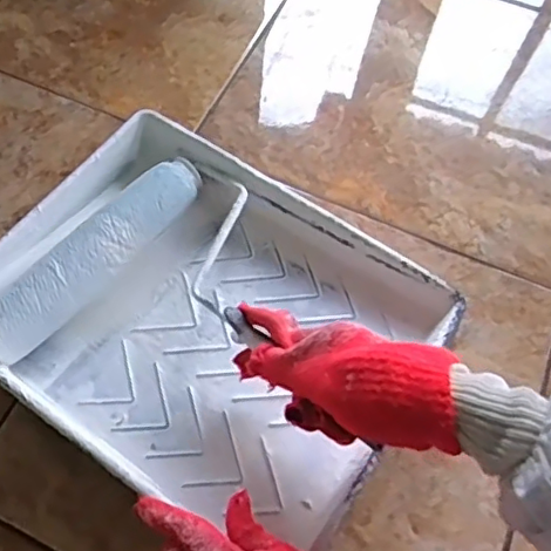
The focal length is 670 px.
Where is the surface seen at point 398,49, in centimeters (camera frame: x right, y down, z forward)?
(14.7, -27.4, 82.0)

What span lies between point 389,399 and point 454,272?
29.0 cm

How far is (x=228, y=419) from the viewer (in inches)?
21.35

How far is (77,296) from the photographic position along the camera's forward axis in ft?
1.850

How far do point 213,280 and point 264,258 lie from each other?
0.051m

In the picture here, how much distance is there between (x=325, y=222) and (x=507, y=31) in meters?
0.902

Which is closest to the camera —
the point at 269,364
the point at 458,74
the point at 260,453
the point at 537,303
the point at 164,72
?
the point at 269,364

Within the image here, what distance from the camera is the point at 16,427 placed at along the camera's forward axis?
0.547 metres

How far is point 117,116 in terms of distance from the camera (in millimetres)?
730

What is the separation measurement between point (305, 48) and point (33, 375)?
19.67 inches

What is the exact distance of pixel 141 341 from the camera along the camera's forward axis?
57.5 centimetres

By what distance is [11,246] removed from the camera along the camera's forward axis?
563 mm

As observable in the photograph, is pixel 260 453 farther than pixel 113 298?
No

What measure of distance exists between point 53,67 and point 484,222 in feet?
1.665

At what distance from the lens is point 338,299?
0.600 metres

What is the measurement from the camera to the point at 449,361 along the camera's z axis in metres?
0.426

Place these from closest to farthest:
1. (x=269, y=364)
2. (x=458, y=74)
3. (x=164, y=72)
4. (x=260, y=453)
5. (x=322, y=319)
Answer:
1. (x=269, y=364)
2. (x=260, y=453)
3. (x=322, y=319)
4. (x=164, y=72)
5. (x=458, y=74)

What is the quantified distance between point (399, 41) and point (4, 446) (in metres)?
0.633

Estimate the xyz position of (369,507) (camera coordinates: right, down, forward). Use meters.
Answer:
(0.073, 0.183, 0.555)

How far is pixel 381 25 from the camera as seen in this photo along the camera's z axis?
0.841 metres

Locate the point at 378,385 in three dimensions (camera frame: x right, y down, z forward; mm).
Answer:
(61, 65, 418)

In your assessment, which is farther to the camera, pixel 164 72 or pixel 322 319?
pixel 164 72

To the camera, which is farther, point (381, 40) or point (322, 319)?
point (381, 40)
